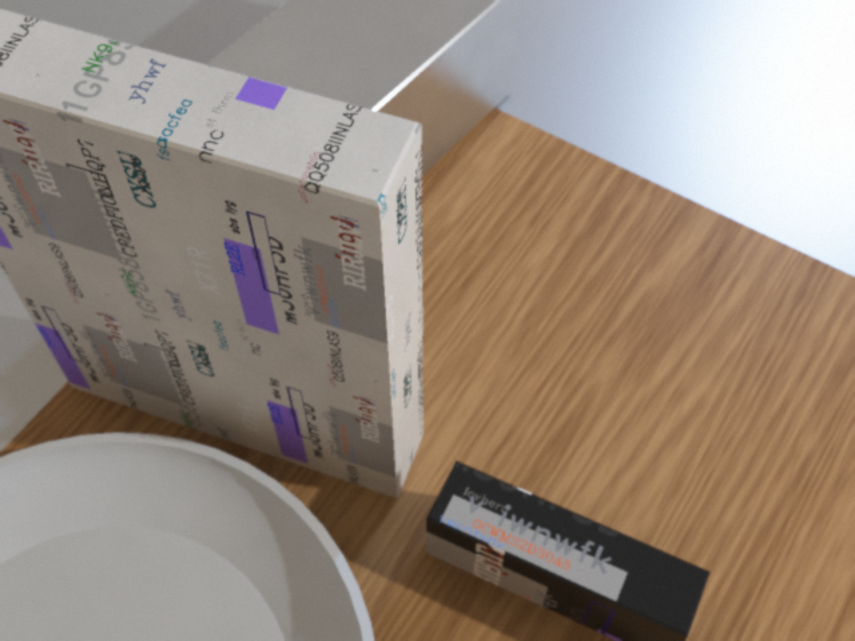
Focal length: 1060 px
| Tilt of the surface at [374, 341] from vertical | 0° |
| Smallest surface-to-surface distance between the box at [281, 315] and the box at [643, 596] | 1.6 cm |
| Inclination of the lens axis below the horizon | 58° |
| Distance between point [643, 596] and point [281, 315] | 12.4 cm |
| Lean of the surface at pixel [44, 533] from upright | 66° |
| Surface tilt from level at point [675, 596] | 0° |
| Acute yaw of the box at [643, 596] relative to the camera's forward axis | 64° |
